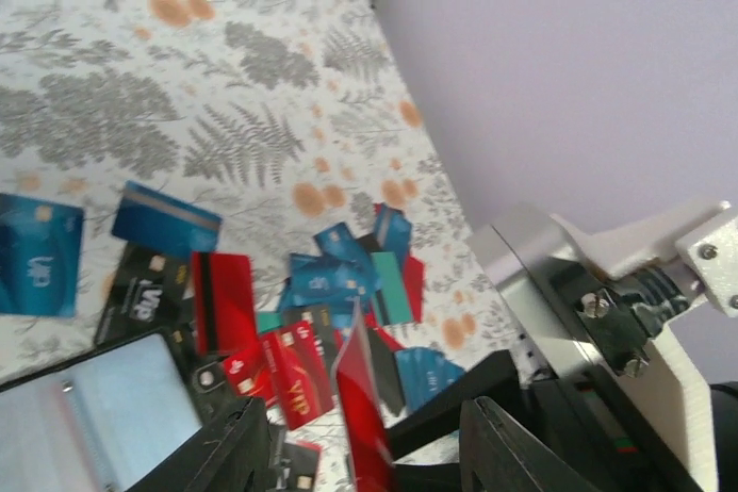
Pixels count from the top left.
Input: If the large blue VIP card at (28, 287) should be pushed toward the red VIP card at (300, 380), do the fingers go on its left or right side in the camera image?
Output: left
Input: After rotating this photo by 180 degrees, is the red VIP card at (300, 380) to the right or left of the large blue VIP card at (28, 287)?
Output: left
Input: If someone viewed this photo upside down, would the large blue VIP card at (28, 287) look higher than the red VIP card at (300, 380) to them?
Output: no
